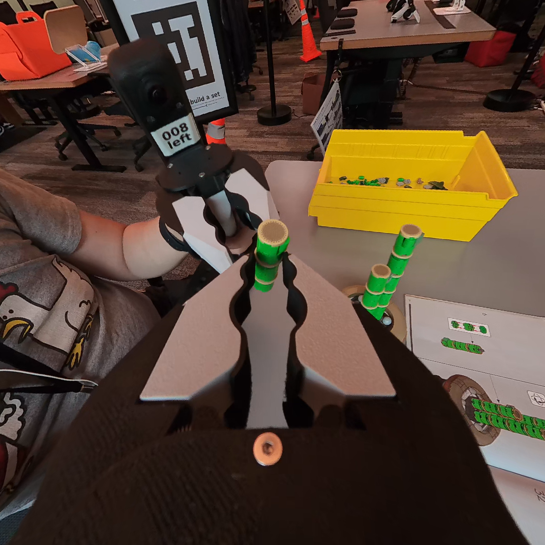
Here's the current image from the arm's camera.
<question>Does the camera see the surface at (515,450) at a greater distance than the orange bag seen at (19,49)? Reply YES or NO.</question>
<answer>NO.</answer>
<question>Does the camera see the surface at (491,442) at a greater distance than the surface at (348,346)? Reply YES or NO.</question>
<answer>YES.</answer>
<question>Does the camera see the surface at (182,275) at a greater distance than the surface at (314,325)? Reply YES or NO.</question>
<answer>YES.</answer>
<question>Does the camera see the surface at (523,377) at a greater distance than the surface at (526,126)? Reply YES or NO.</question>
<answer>NO.</answer>
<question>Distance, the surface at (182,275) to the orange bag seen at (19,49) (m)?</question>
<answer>2.005m.</answer>
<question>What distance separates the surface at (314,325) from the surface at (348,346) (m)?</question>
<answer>0.013m.</answer>
